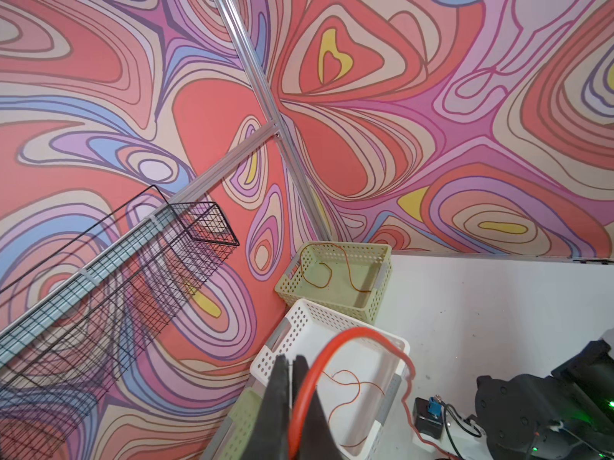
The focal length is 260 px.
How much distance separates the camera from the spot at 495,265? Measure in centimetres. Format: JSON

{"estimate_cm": 65.6}

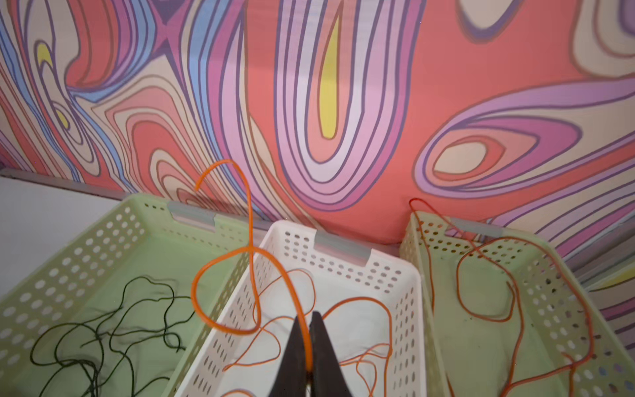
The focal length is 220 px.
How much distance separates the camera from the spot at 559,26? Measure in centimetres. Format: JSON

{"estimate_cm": 22.0}

